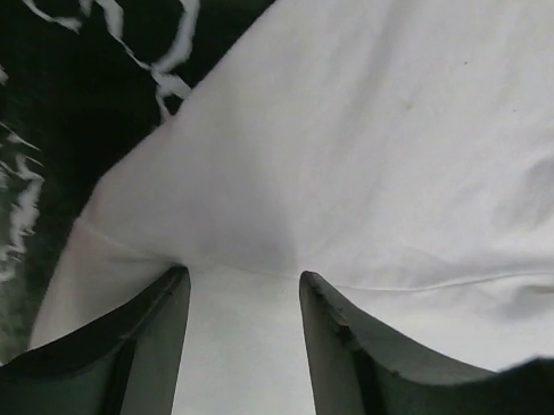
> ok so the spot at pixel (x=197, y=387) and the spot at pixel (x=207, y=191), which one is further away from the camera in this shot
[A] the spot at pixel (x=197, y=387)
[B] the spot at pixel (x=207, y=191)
A
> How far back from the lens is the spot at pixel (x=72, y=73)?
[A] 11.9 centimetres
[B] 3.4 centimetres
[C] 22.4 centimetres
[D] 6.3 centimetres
A
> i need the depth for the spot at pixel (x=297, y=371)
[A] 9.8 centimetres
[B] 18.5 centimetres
B
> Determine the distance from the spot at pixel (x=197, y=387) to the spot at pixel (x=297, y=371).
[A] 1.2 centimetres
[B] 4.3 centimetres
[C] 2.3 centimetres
B
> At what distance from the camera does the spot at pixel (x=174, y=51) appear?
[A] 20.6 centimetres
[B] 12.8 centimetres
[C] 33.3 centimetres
B
